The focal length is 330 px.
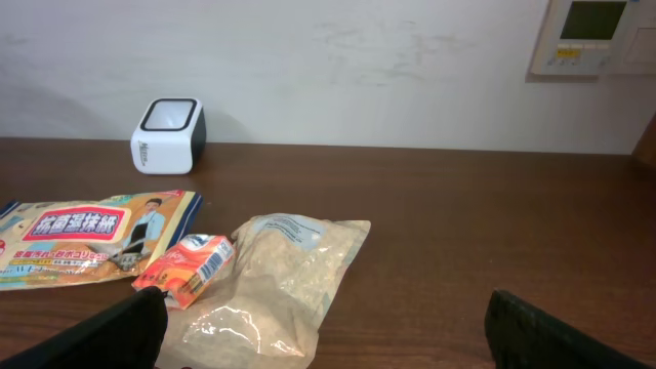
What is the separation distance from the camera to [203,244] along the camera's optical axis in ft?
1.015

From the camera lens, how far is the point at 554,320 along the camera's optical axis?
0.238 ft

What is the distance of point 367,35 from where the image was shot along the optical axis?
1.770 ft

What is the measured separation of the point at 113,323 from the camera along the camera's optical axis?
0.072 meters

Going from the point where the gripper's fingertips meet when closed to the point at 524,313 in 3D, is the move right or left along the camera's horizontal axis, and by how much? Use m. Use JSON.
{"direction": "right", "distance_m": 0.047}

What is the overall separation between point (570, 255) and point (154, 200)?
473mm

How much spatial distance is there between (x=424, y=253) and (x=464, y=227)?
0.271 ft

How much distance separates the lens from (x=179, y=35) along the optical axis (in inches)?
21.53

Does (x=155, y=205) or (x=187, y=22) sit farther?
(x=187, y=22)

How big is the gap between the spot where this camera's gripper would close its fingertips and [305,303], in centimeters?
21.2

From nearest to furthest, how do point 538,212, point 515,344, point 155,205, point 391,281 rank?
point 515,344 → point 391,281 → point 155,205 → point 538,212

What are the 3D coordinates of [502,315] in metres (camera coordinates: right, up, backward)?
(0.046, -0.034, -0.086)

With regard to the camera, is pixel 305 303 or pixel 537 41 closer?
pixel 305 303

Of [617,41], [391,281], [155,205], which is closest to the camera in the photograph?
[391,281]

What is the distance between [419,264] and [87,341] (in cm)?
32.9

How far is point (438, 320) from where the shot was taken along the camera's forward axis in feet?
0.957

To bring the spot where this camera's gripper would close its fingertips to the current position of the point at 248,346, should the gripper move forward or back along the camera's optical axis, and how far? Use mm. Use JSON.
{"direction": "forward", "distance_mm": 137}

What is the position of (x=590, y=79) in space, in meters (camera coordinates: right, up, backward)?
(0.453, 0.177, -0.561)

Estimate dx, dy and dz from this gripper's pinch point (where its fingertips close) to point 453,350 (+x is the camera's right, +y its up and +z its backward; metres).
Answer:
(0.104, -0.100, -0.172)

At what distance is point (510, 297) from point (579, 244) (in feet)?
1.308

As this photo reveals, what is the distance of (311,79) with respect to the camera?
1.894 ft

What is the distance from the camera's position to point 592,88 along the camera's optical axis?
569 mm

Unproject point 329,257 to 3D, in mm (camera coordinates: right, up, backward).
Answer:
(4, -73, -325)

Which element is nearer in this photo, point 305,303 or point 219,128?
point 305,303

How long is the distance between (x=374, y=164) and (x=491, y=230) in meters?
0.217

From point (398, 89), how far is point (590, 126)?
1.196 ft

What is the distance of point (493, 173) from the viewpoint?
21.55 inches
